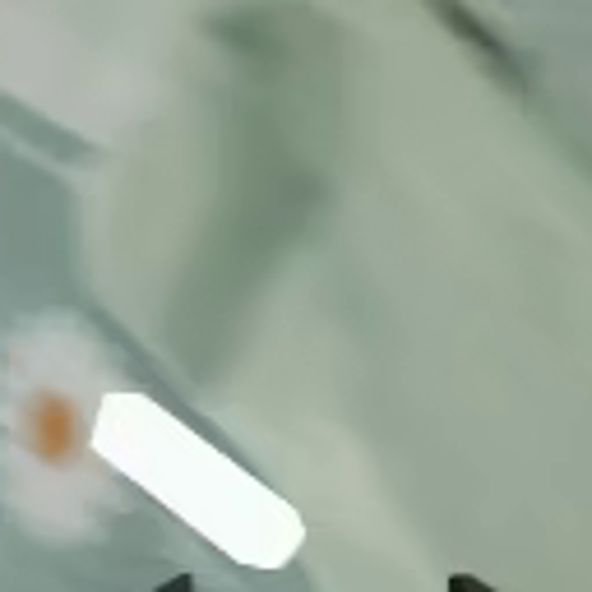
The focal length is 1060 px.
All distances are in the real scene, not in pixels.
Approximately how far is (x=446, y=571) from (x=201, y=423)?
0.134 m

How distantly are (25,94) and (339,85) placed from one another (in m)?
0.201

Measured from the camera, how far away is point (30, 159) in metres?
0.518

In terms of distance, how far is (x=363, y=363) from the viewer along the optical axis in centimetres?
38.0

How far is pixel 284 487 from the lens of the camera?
1.371 ft

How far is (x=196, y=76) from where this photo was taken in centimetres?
42.9

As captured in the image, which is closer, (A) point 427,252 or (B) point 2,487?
(A) point 427,252

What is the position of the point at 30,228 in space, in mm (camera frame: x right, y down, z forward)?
(-129, -32, 524)

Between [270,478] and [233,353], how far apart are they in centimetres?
5.3

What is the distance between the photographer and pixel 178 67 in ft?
1.433

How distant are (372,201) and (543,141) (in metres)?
0.070

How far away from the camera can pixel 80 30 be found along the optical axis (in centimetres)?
48.0

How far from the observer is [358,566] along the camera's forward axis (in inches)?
15.52

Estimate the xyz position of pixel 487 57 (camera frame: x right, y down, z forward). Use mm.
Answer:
(59, -72, 332)

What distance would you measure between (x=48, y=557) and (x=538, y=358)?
321 mm

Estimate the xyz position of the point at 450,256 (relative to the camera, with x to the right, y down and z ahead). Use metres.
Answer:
(0.051, -0.013, 0.348)

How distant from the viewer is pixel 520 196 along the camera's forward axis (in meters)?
0.328

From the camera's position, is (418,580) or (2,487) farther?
(2,487)

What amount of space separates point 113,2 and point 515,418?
0.830 ft

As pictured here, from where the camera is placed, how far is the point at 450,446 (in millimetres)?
356

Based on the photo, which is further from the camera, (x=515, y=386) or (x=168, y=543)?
(x=168, y=543)
